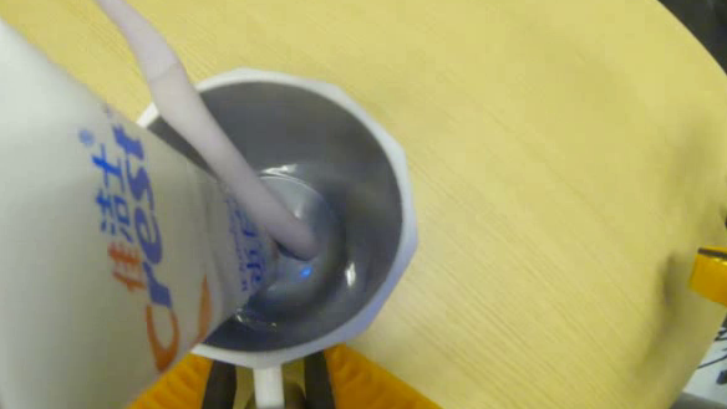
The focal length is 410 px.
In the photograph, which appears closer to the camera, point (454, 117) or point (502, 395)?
point (502, 395)

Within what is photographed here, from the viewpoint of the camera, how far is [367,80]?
21.1 cm

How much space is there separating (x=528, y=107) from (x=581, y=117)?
44 millimetres

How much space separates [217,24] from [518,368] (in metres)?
0.278

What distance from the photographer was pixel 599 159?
222 millimetres

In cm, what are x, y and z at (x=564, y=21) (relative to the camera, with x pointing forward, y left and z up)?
(24.5, -16.3, 14.7)

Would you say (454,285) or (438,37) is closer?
(454,285)

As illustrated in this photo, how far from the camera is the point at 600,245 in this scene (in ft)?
0.681

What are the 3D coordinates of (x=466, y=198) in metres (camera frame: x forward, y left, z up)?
(0.199, -0.053, 0.003)

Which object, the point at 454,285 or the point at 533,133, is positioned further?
the point at 533,133

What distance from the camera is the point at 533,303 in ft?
0.621

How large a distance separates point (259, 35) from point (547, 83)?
0.183 metres

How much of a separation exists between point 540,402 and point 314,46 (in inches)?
10.28

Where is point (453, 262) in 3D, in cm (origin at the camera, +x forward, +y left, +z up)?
(18.8, -4.5, -3.2)

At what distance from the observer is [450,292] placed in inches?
7.26

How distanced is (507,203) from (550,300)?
0.064 m

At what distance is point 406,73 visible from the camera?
0.703 feet

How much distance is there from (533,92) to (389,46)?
0.095 m

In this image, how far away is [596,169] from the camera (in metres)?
0.220

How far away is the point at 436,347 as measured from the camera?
177 millimetres

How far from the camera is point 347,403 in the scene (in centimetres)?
10.1
